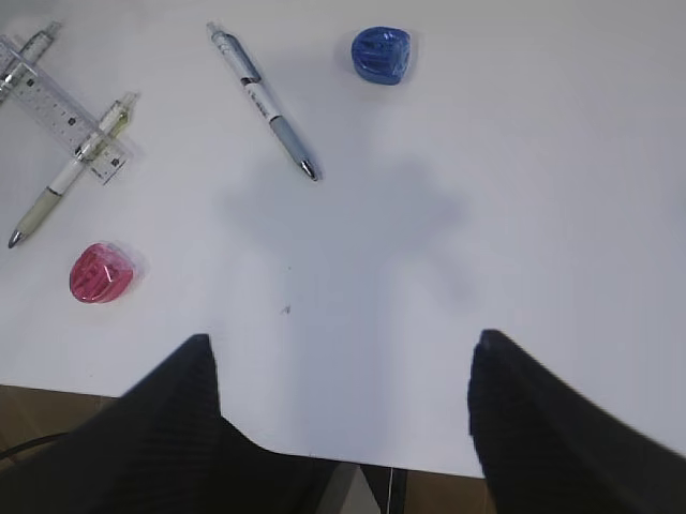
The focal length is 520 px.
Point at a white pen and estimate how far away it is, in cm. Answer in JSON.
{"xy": [225, 42], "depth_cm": 39.7}
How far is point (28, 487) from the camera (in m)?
0.064
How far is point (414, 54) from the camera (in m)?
0.386
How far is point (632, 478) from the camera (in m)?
0.066
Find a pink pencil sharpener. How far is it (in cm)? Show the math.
Pixel: (103, 272)
Edges: (80, 300), (120, 250)
Size in pixels = sqrt((120 - 80)**2 + (300 - 250)**2) = 64 px
Real size ~ 4.5 cm
Distance = focal length * real size / size in pixels = 520 * 4.5 / 64 = 36.6 cm
